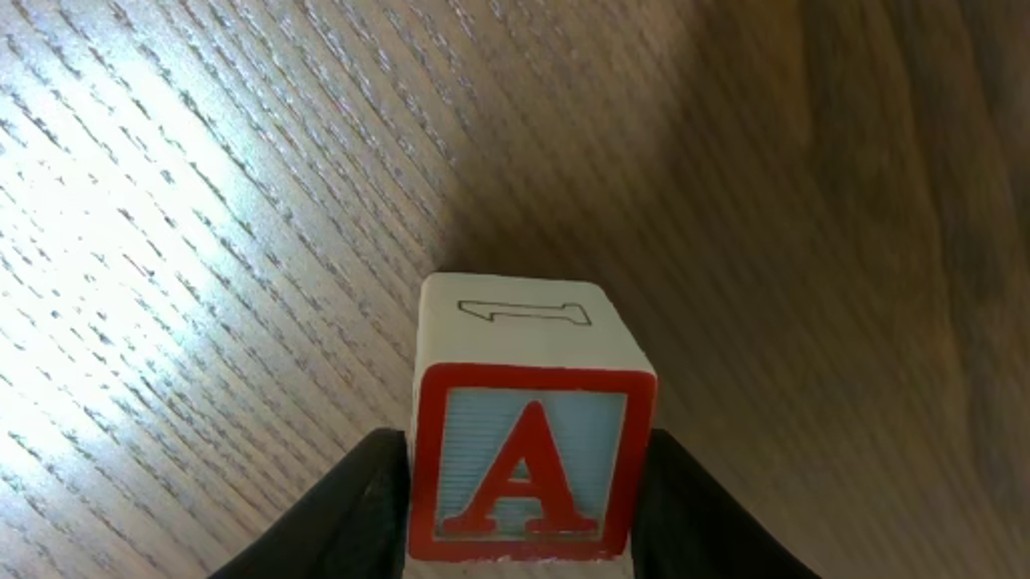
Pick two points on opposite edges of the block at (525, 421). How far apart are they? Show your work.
Physical size: about 3.0 cm
Endpoints: (414, 415), (648, 428)
Size in the image = sqrt((648 - 414)^2 + (428 - 415)^2) = 234 px
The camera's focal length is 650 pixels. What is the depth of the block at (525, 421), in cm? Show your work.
Depth = focal length * physical size / size in the image = 650 * 3.0 / 234 = 8.3 cm
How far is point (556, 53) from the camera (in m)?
0.10
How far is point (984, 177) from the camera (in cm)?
11.5
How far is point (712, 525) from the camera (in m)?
0.07
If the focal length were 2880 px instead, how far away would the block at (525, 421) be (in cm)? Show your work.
Depth = focal length * physical size / size in the image = 2880 * 3.0 / 234 = 36.9 cm
